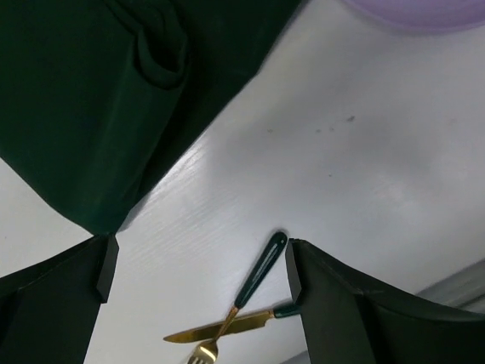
Would a move to the left bring the gripper in line with the knife?
=> no
Determine whether the fork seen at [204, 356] is within 17 cm of the end-effector fingertips.
=> no
How far is it, along the gripper's heading, from the fingertips to the knife? Report lengths in centimeters. Digits only.
=> 3.8
